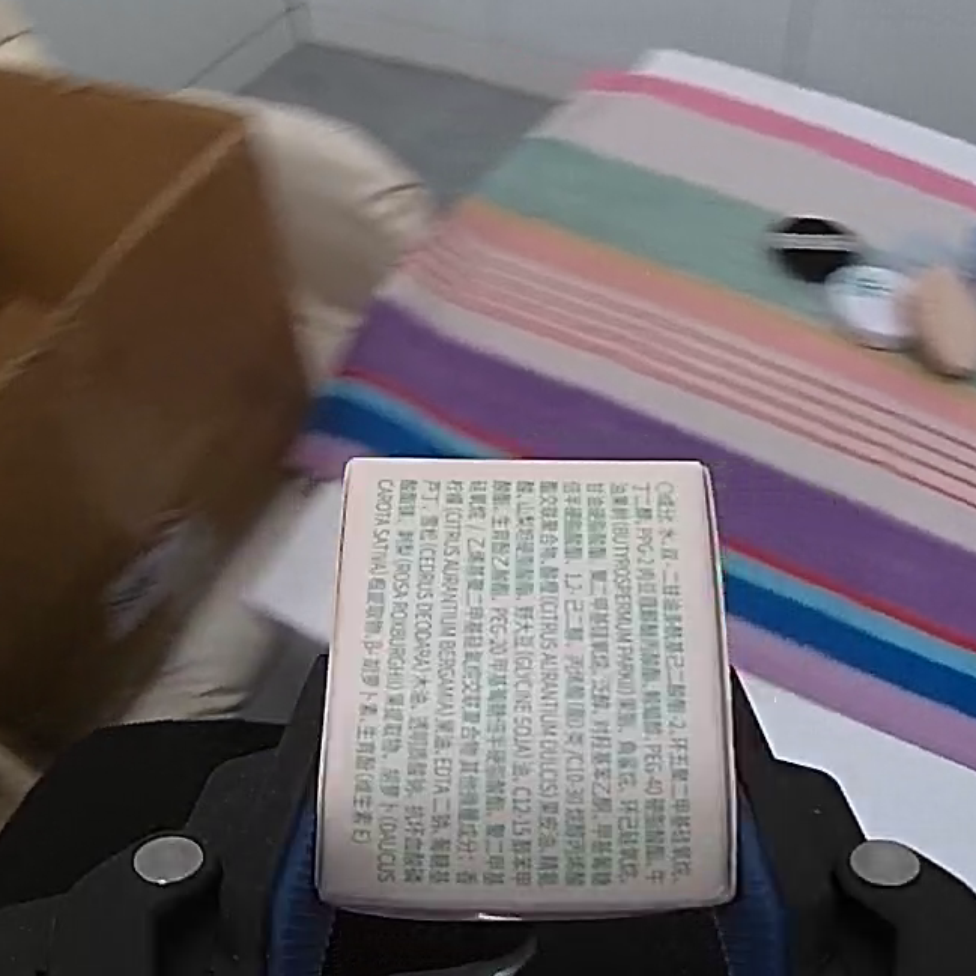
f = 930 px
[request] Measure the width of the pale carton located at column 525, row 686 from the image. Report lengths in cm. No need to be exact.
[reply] 4 cm
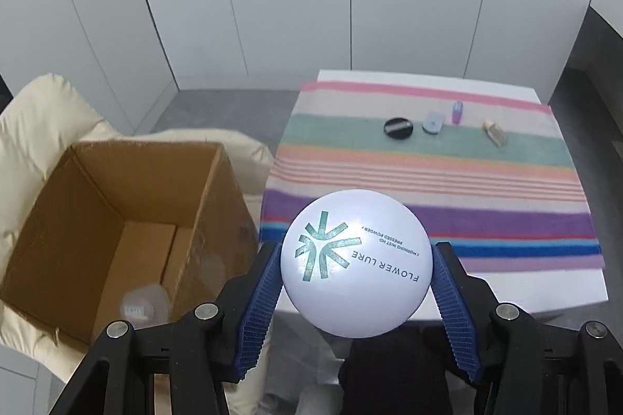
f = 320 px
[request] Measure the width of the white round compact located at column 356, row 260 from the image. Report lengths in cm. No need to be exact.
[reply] 5 cm
